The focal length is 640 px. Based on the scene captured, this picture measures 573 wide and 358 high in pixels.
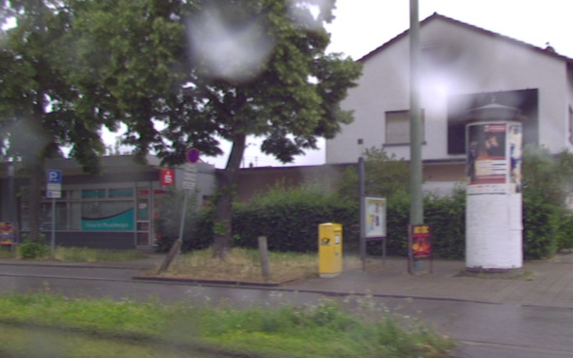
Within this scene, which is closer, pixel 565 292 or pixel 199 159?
pixel 565 292

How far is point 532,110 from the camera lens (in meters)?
23.6

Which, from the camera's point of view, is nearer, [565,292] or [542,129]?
[565,292]

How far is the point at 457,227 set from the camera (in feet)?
65.2

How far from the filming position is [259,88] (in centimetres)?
1753

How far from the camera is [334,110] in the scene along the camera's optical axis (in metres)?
19.8

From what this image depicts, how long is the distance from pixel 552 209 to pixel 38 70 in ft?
57.0

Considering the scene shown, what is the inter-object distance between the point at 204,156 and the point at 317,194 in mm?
5366

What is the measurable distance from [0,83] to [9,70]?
0.63 meters

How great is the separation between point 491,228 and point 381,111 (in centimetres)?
1238

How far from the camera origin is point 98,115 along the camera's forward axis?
20.3 meters

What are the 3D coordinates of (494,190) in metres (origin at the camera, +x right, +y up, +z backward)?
(5.04, -0.27, -15.06)

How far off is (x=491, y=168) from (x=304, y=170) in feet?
43.1

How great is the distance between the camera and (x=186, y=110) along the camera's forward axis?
20.9 meters

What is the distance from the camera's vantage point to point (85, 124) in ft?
78.8

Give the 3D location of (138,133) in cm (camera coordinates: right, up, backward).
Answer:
(-472, 141, -2135)

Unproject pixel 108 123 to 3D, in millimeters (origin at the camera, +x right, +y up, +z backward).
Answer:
(-6548, 1992, -24760)

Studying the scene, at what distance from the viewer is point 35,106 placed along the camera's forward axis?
900 inches

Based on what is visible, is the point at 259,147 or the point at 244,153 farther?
the point at 259,147

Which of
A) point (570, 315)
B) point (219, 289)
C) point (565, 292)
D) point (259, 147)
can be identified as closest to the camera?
point (570, 315)

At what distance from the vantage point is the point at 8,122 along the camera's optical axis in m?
20.6

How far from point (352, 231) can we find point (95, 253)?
969 cm

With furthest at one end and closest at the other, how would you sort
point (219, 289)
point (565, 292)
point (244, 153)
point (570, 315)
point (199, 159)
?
point (244, 153), point (199, 159), point (219, 289), point (565, 292), point (570, 315)
